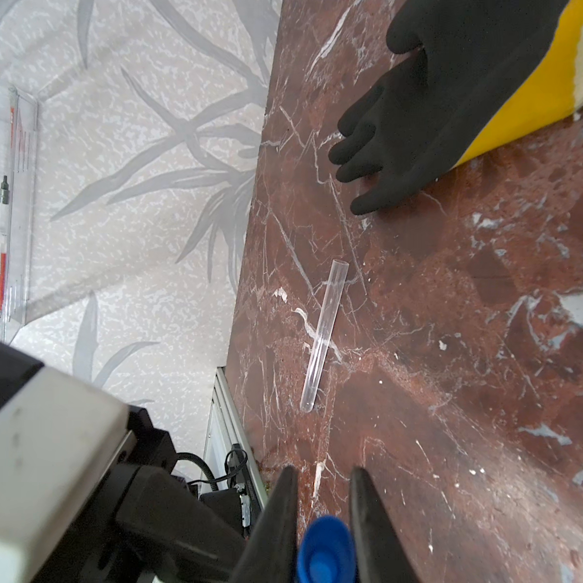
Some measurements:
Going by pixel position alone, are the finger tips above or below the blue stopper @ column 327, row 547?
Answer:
above
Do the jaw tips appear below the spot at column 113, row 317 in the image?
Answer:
yes
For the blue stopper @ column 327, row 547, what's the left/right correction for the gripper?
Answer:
1 mm right
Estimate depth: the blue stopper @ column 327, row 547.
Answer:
80 mm
